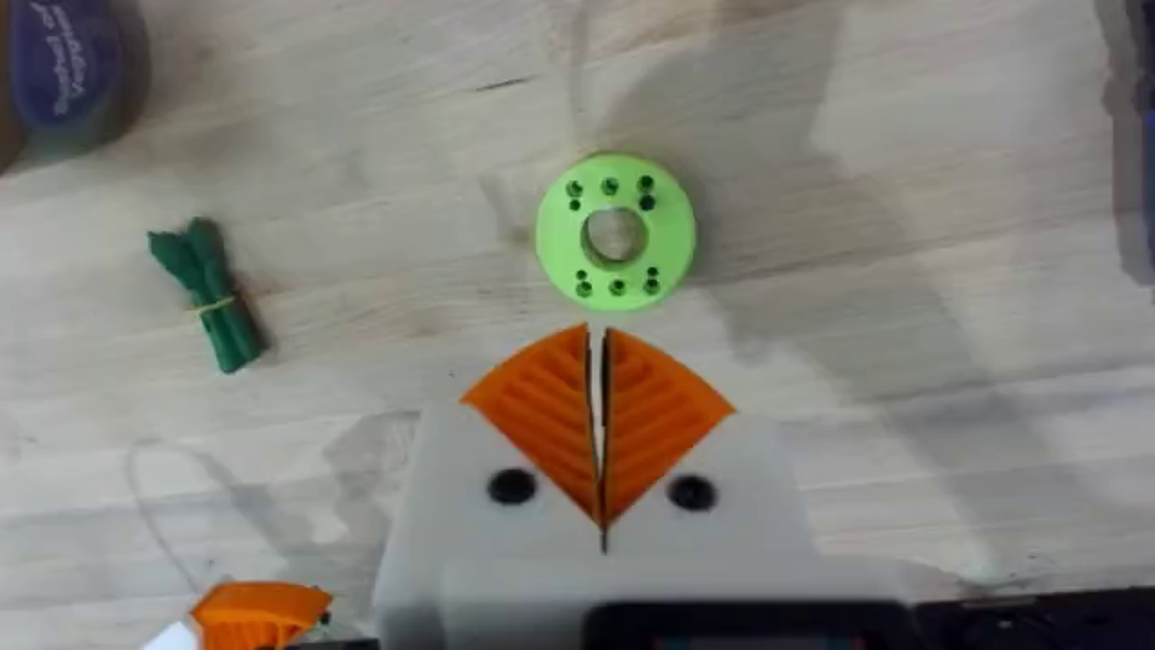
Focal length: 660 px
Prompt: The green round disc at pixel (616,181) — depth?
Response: 0.359 m

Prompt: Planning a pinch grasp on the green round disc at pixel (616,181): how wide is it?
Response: 0.086 m

